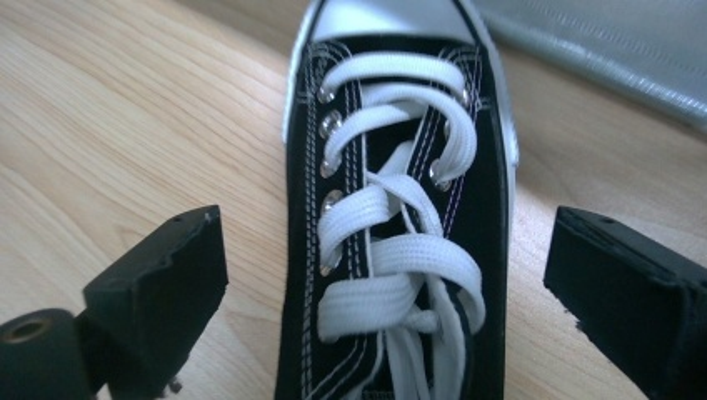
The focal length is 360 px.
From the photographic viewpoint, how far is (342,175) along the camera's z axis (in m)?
0.105

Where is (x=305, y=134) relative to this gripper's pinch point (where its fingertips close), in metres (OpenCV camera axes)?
(-0.025, -0.030, 0.016)

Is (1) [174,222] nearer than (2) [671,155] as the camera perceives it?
Yes

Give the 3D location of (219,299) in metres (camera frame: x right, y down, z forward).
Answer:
(-0.032, 0.024, 0.087)

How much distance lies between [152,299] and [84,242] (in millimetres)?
158

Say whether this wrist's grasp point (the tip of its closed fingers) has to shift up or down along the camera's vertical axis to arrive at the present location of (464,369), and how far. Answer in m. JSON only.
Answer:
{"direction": "down", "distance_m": 0.031}

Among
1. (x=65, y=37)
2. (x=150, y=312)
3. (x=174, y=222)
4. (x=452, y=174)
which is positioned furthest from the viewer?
(x=65, y=37)

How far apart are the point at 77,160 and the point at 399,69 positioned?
18.2cm

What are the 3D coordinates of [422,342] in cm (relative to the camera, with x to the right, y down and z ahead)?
(1.7, 3.4, 8.7)

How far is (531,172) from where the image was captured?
0.523 feet

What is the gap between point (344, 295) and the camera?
0.076 m

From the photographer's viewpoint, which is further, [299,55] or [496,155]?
[299,55]

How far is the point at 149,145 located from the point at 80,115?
0.163ft

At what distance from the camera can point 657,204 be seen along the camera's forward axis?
149mm

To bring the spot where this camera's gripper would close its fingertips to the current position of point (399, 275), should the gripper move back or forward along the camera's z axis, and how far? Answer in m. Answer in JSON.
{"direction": "back", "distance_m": 0.036}

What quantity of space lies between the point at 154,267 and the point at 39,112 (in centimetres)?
21.3

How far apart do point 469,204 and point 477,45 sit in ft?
0.207

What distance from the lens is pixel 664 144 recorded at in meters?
0.154

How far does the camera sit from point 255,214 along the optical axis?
17.3 cm

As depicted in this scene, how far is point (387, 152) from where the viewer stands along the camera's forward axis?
0.360ft

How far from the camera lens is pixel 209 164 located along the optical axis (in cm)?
18.3

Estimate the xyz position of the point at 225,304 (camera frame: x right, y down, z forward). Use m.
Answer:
(-0.058, 0.048, 0.165)

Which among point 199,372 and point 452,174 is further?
point 199,372

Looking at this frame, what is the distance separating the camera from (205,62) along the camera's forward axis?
0.198 metres

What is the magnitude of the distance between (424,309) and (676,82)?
0.528 feet

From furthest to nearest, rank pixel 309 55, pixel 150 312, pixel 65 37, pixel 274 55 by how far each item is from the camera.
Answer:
pixel 65 37
pixel 274 55
pixel 309 55
pixel 150 312

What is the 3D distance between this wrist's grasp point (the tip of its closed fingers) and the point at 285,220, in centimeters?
7.0
